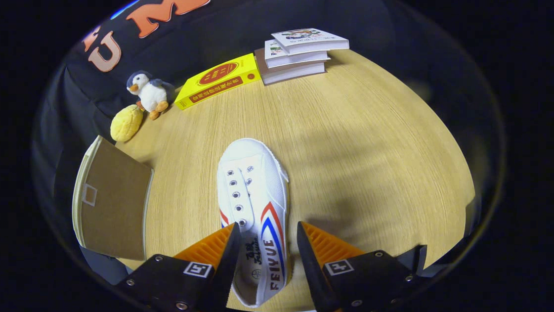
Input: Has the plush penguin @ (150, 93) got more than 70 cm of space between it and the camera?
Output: no
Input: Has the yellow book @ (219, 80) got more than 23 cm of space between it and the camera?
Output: yes
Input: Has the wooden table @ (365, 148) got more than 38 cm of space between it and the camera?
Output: no
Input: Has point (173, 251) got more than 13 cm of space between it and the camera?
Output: yes
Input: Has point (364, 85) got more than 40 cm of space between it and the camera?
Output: no
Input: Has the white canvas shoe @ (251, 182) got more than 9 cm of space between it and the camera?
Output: yes
